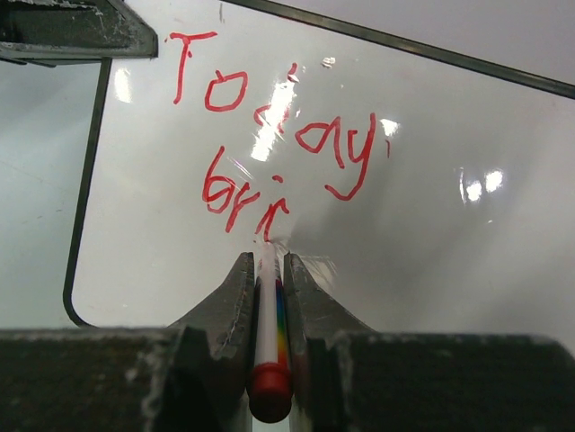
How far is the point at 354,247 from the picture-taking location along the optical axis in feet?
0.657

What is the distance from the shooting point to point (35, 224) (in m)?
0.301

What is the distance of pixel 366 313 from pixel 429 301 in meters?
0.033

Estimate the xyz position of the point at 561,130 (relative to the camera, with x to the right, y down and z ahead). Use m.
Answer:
(0.125, -0.039, 0.179)

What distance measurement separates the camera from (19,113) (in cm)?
36.7

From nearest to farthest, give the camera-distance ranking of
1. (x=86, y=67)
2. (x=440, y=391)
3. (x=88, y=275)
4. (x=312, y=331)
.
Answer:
(x=440, y=391), (x=312, y=331), (x=88, y=275), (x=86, y=67)

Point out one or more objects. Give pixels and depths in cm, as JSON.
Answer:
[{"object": "marker", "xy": [269, 315], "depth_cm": 9.6}, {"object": "whiteboard", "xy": [464, 243], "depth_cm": 19.2}]

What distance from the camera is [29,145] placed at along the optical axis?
346 millimetres

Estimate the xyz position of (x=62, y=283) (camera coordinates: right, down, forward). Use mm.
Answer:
(-165, 49, 276)

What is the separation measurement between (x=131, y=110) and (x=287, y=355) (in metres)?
0.173

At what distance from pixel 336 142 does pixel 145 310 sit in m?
0.146

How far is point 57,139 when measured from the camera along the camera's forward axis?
1.165ft

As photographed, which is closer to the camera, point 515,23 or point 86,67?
point 515,23

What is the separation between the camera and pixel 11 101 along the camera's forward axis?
14.78 inches

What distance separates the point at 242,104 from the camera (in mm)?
196

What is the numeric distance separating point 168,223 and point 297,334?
0.510ft

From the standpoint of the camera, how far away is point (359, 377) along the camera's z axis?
0.034 meters

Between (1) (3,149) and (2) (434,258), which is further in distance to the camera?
(1) (3,149)
